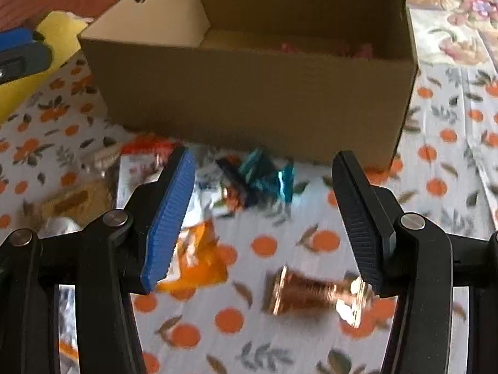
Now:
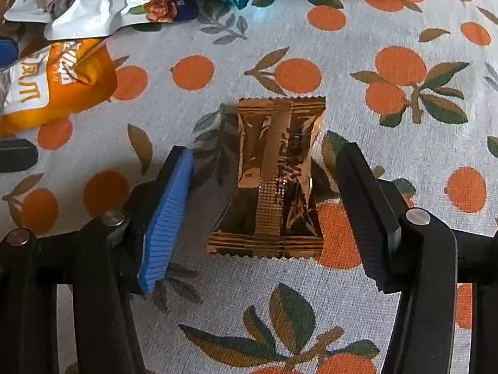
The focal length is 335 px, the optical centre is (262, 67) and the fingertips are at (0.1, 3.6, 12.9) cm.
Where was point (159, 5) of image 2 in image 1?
[231, 198]
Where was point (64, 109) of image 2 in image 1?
[191, 281]
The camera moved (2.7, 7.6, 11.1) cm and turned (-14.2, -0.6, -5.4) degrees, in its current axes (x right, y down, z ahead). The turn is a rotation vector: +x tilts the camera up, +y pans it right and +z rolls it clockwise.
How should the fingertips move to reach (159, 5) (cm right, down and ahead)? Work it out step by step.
Match in image 1: (231, 198)
Lens distortion: too large to triangulate
Estimated depth ≈ 17.7 cm
Right of the camera ≈ -5.8 cm
Down from the camera ≈ -3.5 cm
Offset = (right, down, depth) - fingertips = (-5.8, -3.5, 17.7) - (0.1, 3.6, 12.9) = (-5.9, -7.1, 4.8) cm
Would the fingertips close on that exact spot? no
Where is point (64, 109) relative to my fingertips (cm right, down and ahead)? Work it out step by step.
Match in image 1: (191, 281)
Lens distortion: large, but it mostly cancels out here
Without the rotation = (191, 281) rotated by (14.2, 0.6, 5.4) degrees = (188, 172)
Disparity in x = 188 - 64 = 124 px
Pixels from centre = 188 - 262 = -74 px
Depth = (focal length * move right - pixels from centre * move ahead) / disparity = (335 * 2.7 - (-74) * 11.1) / 124 = (904.5 - (-821.4)) / 124 = 1725.9 / 124 = 13.9 cm
Right of the camera ≈ -9.5 cm
Down from the camera ≈ 2.0 cm
Offset = (right, down, depth) - fingertips = (-9.5, 2.0, 13.9) - (0.1, 3.6, 12.9) = (-9.6, -1.6, 1.0) cm
Would the fingertips close on that exact spot? no
